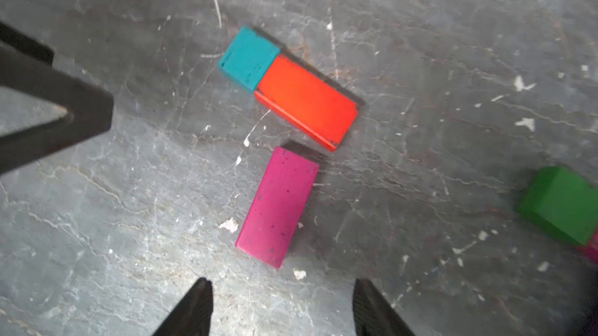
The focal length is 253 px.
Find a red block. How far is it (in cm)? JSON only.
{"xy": [307, 102], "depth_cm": 15.3}
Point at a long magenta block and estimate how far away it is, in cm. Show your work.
Position in the image: (277, 206)
Edge pixels: (254, 197), (300, 216)
Size in the image = sqrt((300 - 254)^2 + (216 - 197)^2) = 50 px
Actual size: about 2.9 cm
Distance = focal length * actual size / size in the image = 253 * 2.9 / 50 = 14.7 cm
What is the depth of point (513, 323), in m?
0.15
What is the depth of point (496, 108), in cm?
16.1
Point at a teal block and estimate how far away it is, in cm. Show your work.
Position in the image: (249, 57)
Edge pixels: (233, 80), (263, 37)
Size in the image = sqrt((263 - 233)^2 + (80 - 37)^2) = 52 px
Actual size: about 3.2 cm
Distance = focal length * actual size / size in the image = 253 * 3.2 / 52 = 15.6 cm
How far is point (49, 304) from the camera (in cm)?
16.3
